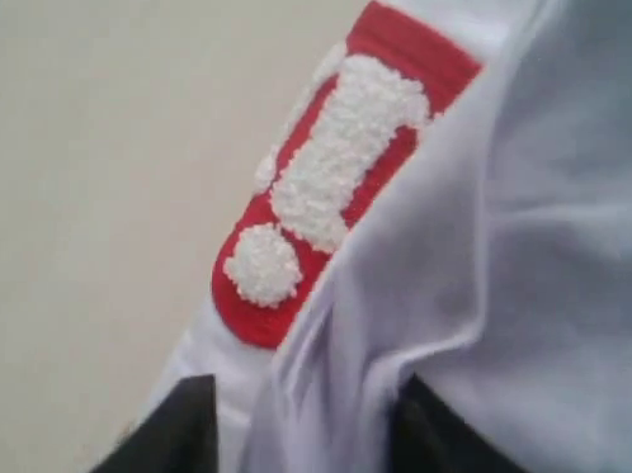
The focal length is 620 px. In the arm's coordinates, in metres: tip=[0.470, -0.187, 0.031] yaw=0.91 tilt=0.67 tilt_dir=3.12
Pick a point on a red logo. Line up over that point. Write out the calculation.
Red logo: pixel (330, 168)
Going straight down, the gripper lands at: (386, 400)
Error right in the image ≈ -0.003 m
Error up in the image ≈ 0.058 m
Image right, in the arm's axes = (cos(yaw), sin(yaw)) = (cos(0.91), sin(0.91)) = (0.614, 0.790)
Image up, in the arm's axes = (-sin(yaw), cos(yaw)) = (-0.790, 0.614)
Move = error right · image right + error up · image up = -0.003 · (0.614, 0.790) + 0.058 · (-0.790, 0.614) = (-0.048, 0.033) m
Target = tip + move = (0.470, -0.187) + (-0.048, 0.033) = (0.422, -0.154) m
Length of the move = √((-0.048)² + 0.033²) = 0.058 m
Lined up before the move (within 0.02 m)? 0.058 ≥ 0.02, so no
